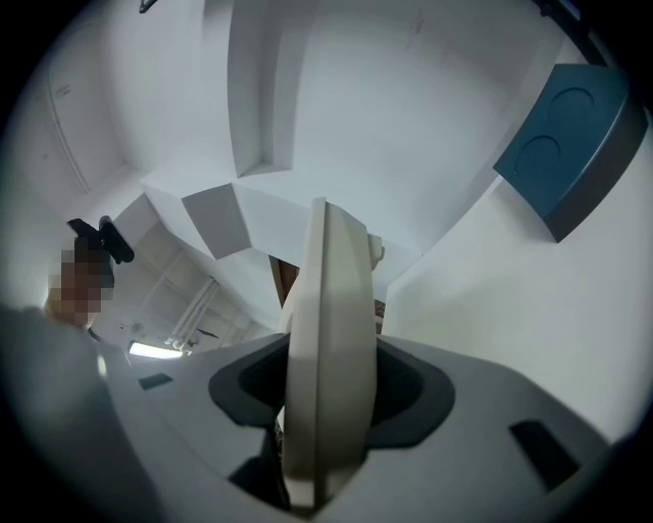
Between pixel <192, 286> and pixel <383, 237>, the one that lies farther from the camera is pixel <192, 286>.
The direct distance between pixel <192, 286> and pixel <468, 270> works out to 302.1cm.
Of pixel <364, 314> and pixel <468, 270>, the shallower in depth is pixel <364, 314>.
